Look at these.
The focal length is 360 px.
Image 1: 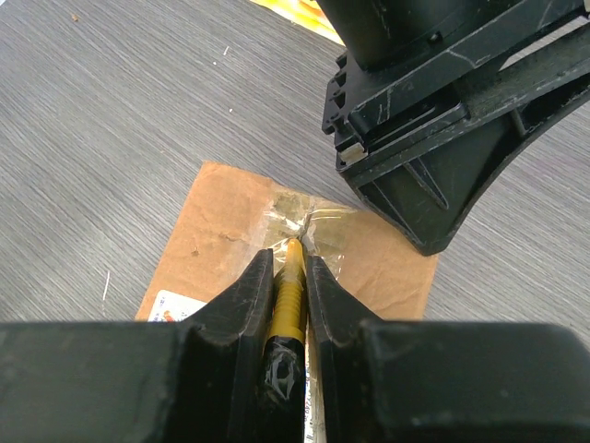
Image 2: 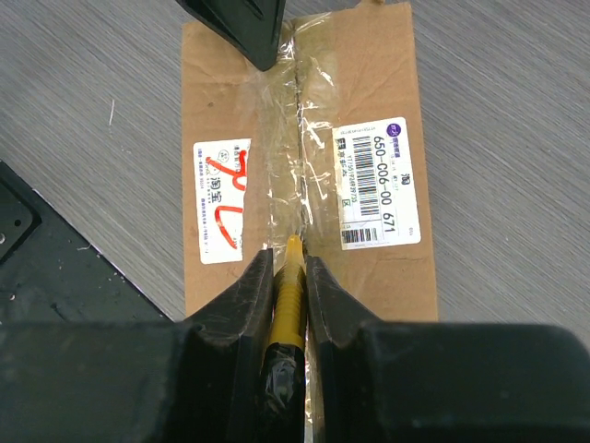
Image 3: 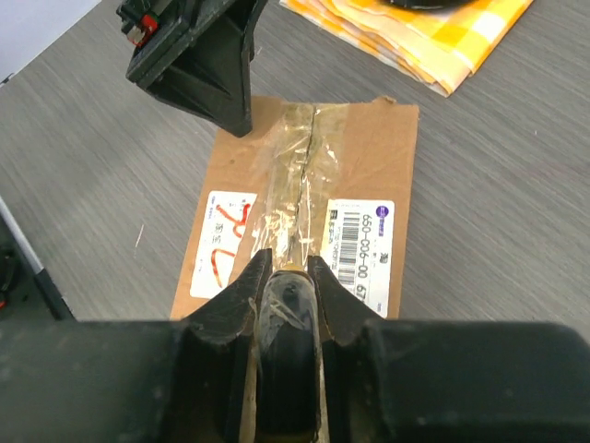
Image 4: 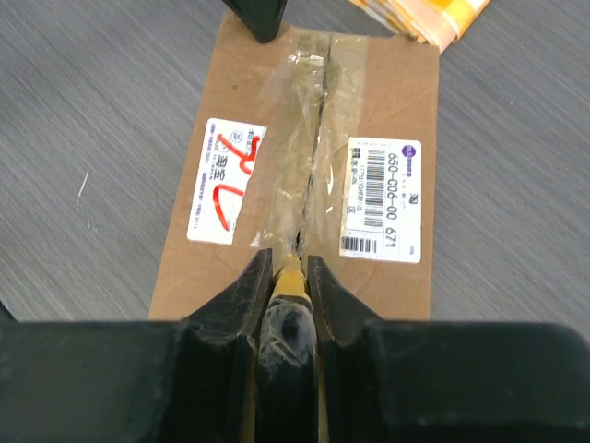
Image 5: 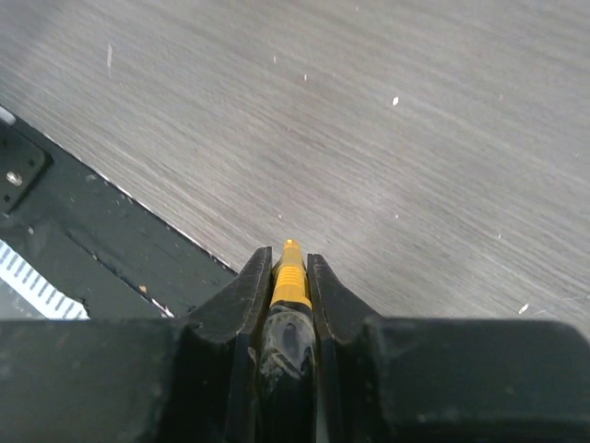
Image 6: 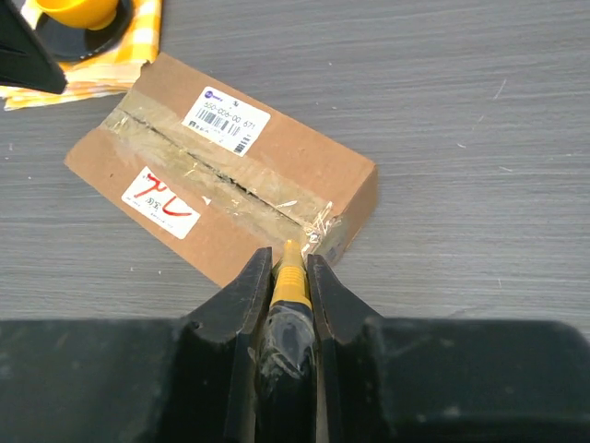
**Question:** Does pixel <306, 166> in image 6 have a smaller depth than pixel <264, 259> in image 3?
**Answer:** no

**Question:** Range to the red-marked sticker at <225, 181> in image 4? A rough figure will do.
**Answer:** approx. 21 cm

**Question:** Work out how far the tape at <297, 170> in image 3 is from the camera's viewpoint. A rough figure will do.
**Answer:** approx. 25 cm

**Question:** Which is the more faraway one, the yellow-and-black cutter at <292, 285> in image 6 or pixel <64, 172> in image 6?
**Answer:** pixel <64, 172> in image 6

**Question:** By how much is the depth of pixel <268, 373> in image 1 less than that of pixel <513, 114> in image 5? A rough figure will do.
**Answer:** 20 cm

